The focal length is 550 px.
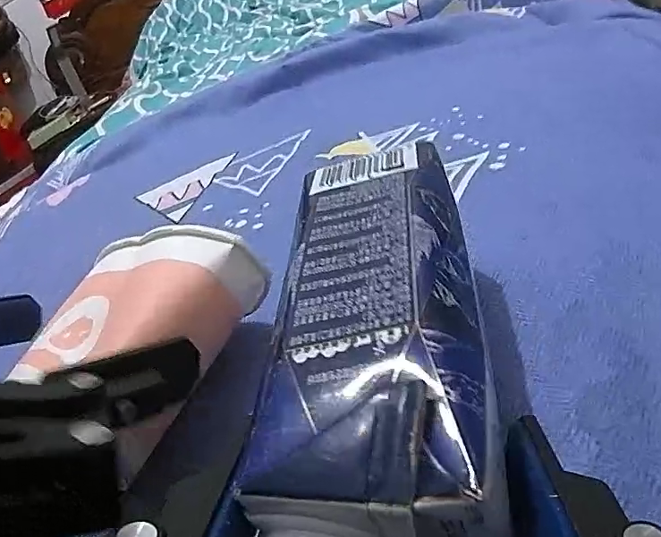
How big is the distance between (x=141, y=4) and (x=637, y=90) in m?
2.298

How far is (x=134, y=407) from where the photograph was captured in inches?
4.83

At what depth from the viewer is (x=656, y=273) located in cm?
15.6

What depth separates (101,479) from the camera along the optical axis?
3.55 inches

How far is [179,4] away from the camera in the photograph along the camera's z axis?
189.9 centimetres

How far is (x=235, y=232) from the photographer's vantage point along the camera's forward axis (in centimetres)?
29.3

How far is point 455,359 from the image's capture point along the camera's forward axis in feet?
0.316

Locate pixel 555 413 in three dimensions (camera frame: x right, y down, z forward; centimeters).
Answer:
(5.8, 3.7, 13.0)

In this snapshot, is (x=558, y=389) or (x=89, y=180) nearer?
(x=558, y=389)

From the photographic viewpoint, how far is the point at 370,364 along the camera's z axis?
98 mm

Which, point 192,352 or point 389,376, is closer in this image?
point 389,376

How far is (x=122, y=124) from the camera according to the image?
0.919 m

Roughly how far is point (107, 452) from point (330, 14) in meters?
1.206

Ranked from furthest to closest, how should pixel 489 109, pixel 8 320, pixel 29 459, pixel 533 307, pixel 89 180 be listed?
pixel 89 180 → pixel 489 109 → pixel 8 320 → pixel 533 307 → pixel 29 459

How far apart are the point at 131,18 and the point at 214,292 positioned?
7.732ft

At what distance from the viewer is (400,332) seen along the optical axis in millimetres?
102

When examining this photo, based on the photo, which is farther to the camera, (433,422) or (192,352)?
(192,352)

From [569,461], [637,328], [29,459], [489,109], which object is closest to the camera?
[29,459]

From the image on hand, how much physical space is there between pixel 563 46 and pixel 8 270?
0.491m

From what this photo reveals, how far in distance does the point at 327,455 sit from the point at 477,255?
0.130 metres

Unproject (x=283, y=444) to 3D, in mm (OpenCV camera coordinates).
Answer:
(-8, 30, 91)

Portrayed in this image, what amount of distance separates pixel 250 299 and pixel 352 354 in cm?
8.4

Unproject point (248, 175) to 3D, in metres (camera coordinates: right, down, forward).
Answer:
(-0.056, -0.062, 0.365)
